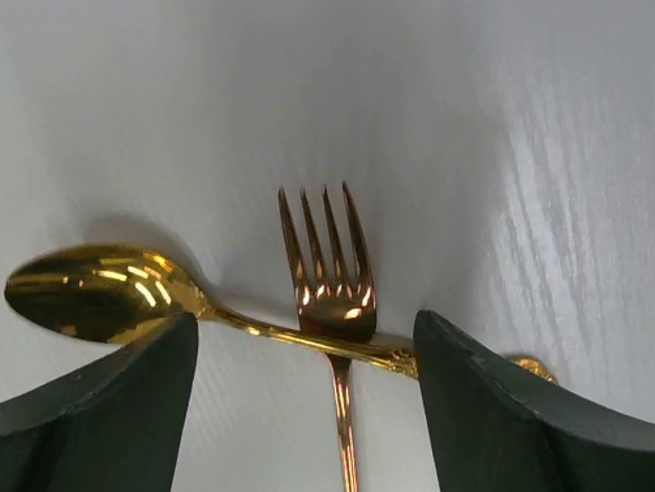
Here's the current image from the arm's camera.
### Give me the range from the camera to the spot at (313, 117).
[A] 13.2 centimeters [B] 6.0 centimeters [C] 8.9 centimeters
A

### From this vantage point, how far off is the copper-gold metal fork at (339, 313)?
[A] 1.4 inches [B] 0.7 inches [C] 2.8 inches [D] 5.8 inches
D

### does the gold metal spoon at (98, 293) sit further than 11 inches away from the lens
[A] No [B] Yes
A

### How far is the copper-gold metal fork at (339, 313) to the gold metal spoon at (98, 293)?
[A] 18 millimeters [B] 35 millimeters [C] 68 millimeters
C

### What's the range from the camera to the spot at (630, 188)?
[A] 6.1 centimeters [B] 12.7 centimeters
B

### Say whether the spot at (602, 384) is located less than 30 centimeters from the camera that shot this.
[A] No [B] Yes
B

